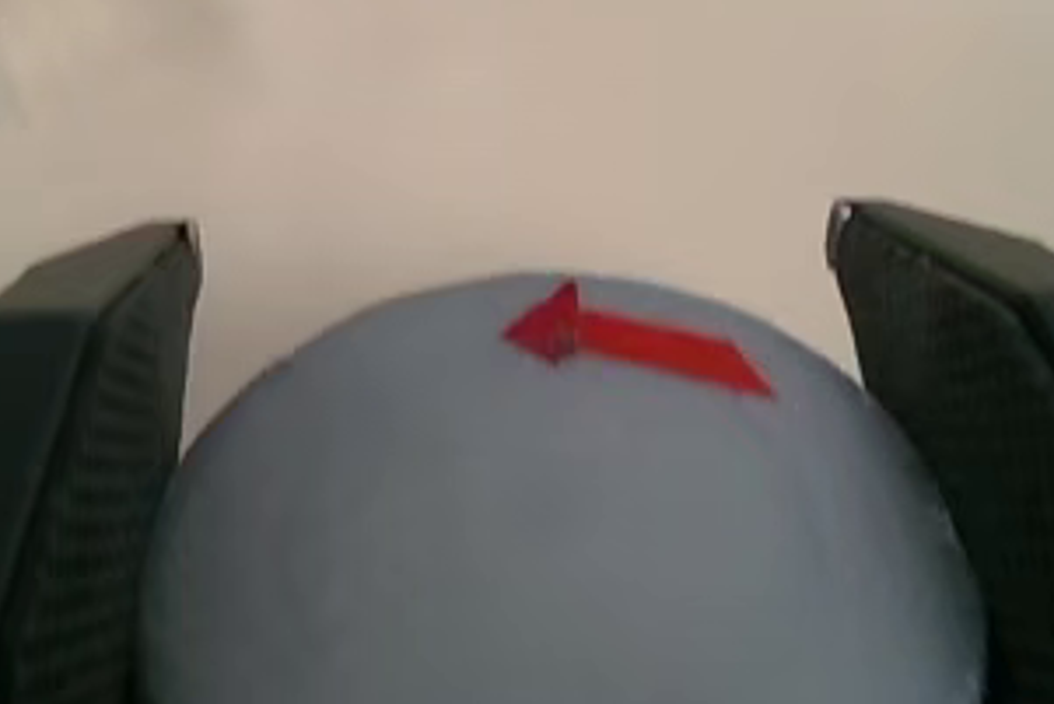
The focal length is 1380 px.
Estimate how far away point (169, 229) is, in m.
0.09
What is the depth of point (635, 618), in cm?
6.8
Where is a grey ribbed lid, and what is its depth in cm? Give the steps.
Pixel: (562, 674)
Opposite edges: (141, 651), (982, 651)
Apparent span = 982 − 141 = 841 px
True span ≈ 4.4 cm
Distance from the camera = focal length × true span / apparent span = 1380 × 4.4 / 841 = 7.2 cm
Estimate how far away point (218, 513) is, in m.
0.08
